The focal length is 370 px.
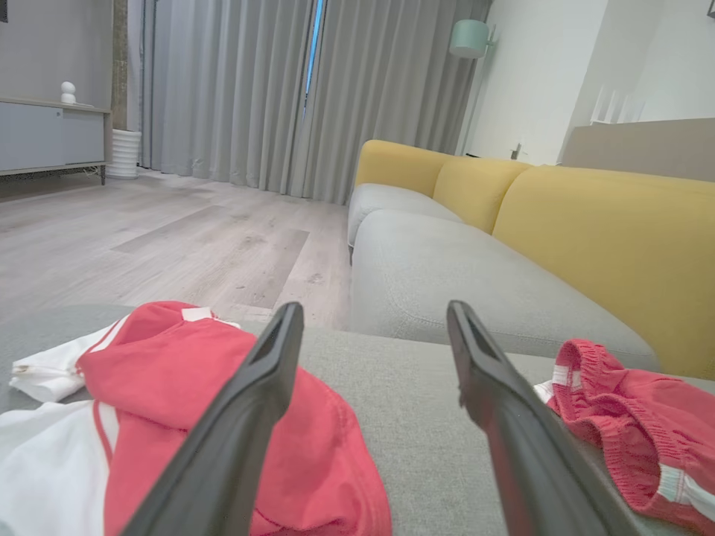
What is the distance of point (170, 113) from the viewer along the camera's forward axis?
339.8cm

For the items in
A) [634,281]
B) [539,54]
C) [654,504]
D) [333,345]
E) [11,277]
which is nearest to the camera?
[654,504]

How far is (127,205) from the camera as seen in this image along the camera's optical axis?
86.37 inches

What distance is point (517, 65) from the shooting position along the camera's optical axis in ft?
8.09

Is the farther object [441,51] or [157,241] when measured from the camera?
[441,51]

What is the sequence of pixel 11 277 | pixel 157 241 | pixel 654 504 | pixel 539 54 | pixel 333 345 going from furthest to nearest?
pixel 539 54, pixel 157 241, pixel 11 277, pixel 333 345, pixel 654 504

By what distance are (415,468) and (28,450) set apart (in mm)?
231

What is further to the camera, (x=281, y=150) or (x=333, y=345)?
(x=281, y=150)

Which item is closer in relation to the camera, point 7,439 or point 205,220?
point 7,439

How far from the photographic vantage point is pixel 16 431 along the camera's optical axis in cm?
20.5

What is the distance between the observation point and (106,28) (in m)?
2.79

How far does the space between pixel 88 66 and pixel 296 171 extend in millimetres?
1714

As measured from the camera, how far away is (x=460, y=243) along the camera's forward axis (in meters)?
1.11

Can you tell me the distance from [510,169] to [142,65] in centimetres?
331.3

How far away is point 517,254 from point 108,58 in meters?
3.30

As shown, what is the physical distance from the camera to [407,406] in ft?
1.00

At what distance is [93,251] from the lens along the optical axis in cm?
146.5

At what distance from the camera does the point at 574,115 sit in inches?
67.97

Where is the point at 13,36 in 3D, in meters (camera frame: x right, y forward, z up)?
(-1.914, 2.033, 1.292)

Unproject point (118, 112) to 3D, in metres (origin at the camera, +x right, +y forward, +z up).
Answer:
(-1.756, 2.752, 1.144)

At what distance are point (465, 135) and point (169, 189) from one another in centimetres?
254.6

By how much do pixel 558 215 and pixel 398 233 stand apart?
547 mm

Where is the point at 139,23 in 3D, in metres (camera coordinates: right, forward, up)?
(-1.849, 3.166, 2.081)
